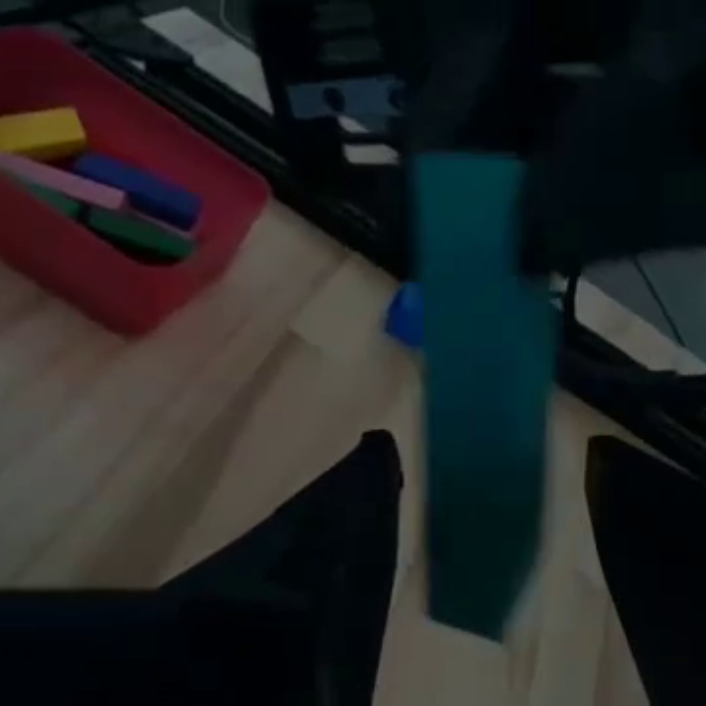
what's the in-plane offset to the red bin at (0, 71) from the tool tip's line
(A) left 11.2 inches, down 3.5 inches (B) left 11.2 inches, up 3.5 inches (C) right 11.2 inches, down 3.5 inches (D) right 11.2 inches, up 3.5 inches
B
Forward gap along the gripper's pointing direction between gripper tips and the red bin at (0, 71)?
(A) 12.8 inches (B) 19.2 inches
A
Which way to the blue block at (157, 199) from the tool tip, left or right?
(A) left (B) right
A
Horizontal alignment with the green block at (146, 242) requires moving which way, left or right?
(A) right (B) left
B
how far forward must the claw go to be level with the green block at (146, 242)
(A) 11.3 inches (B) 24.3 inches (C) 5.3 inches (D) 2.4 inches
A
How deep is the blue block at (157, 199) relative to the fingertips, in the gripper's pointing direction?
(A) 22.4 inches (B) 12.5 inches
B
